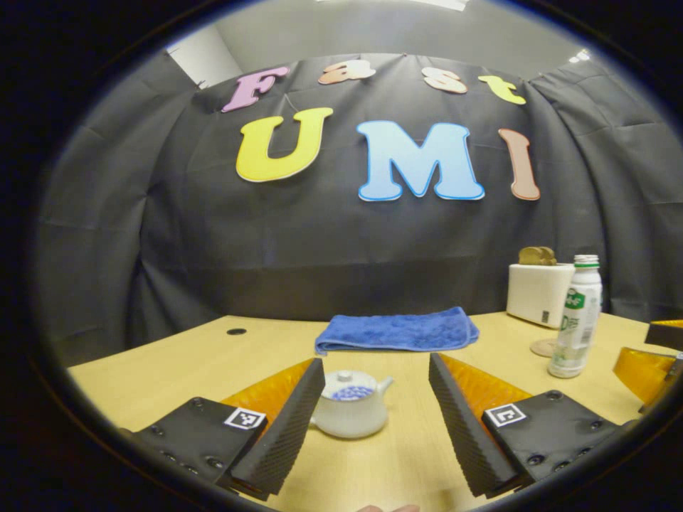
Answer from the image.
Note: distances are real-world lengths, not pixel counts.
Straight-line distance, the spot at x=327, y=153 to the spot at x=414, y=137? Tell me briefly.
Answer: Around 0.279 m.
Straight-line distance, the lidded white teapot at x=350, y=412 to the spot at x=268, y=304? Tell me briefly.
Answer: Around 0.578 m.
Straight-line distance, the spot at x=445, y=269 to the spot at x=432, y=137? Tell me briefly.
Answer: Around 0.478 m.
Straight-line distance, the spot at x=457, y=350 to the spot at x=251, y=218? Tell me briefly.
Answer: Around 0.688 m.
Looking at this photo, what's the depth of the lidded white teapot at x=350, y=412? Tell me briefly.
Answer: Around 0.168 m.
